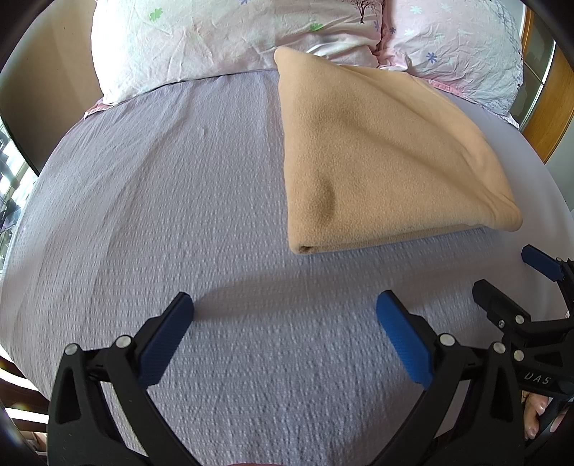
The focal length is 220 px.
Can you tell how far the lilac bed sheet near [161, 200] is from the camera?
[1] 5.6 in
[2] 3.3 in
Answer:
1
If I drew a straight line from the tan fleece garment near [377, 157] to the lilac bed sheet near [161, 200], how long would it be?
[1] 5.8 in
[2] 9.6 in
Answer:
1
depth of the tan fleece garment near [377, 157]
[1] 1.9 in
[2] 1.2 in
[3] 4.4 in
[4] 2.9 in
Answer:
3
Distance of the surface at [98, 200] from camera < 10 in?
[1] No
[2] Yes
Answer:
2
What depth does the camera see the surface at [349, 123] at?
[1] 1.0 in
[2] 4.7 in
[3] 2.2 in
Answer:
2
